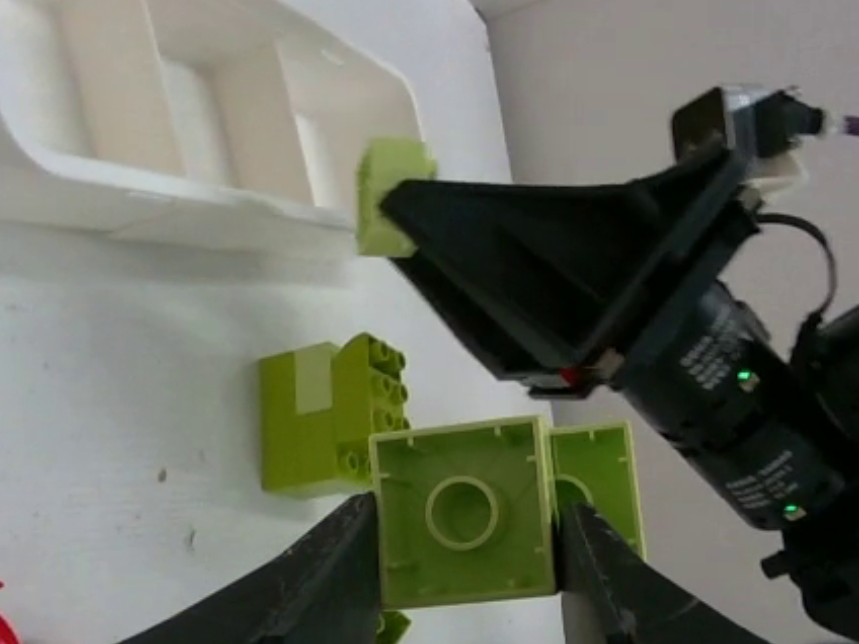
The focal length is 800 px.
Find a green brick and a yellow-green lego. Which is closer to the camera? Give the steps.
Green brick: pixel (462, 493), depth ≈ 14.4 cm
Yellow-green lego: pixel (329, 395), depth ≈ 34.9 cm
Compare the depths: 14.4 < 34.9
Closer: green brick
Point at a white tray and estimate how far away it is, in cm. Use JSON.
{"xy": [98, 82], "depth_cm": 28.0}
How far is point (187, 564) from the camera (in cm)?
30.1
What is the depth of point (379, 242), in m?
0.271
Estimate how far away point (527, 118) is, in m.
0.900
